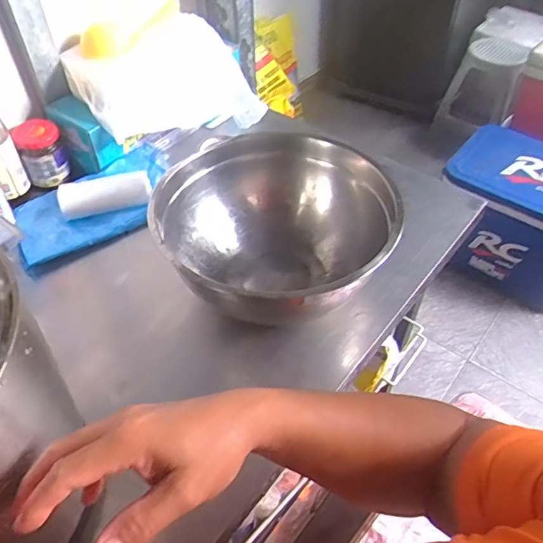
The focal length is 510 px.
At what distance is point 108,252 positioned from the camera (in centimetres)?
77.4

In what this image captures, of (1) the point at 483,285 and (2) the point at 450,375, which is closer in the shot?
(2) the point at 450,375

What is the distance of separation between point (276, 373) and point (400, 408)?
0.639ft

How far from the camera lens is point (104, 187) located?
0.761 metres

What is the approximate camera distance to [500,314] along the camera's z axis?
1.962 meters

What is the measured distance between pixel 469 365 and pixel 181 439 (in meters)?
1.690

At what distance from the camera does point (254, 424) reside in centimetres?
34.9

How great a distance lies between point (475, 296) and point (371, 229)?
148.7cm

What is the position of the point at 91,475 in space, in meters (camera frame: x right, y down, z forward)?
(-0.108, 0.122, 0.303)

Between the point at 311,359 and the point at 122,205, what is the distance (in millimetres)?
380

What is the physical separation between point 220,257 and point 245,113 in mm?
319

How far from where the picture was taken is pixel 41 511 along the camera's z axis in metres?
0.300

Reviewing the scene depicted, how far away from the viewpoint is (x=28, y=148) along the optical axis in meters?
0.767

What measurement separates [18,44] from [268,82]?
138.4 centimetres

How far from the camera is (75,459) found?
1.001 ft

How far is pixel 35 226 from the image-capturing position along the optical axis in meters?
0.762

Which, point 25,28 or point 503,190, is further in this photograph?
point 503,190

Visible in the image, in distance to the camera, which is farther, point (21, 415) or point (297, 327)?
point (297, 327)

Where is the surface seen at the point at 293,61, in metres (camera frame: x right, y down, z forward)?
(0.107, -1.025, 2.472)

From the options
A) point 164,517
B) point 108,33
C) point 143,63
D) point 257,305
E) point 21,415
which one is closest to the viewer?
point 164,517

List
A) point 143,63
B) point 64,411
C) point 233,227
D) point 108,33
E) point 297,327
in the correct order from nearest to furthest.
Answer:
1. point 64,411
2. point 297,327
3. point 233,227
4. point 108,33
5. point 143,63

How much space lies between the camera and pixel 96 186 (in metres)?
0.757

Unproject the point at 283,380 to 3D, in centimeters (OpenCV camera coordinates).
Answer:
(1.4, 13.0, 60.3)
